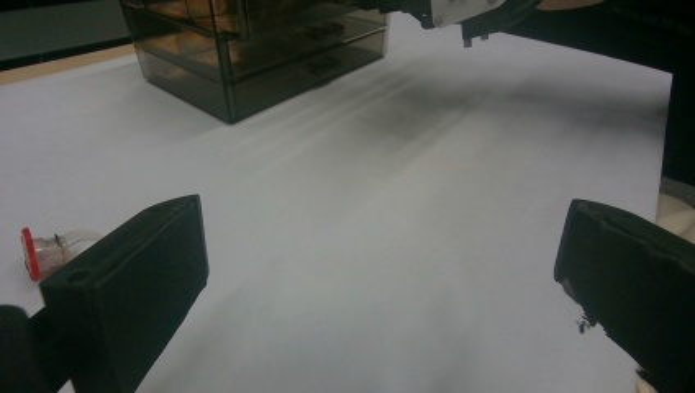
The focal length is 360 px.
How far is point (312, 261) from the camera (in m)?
0.192
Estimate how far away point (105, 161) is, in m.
0.246
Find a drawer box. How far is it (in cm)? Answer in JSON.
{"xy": [253, 49], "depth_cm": 27.8}
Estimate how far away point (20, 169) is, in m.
0.234
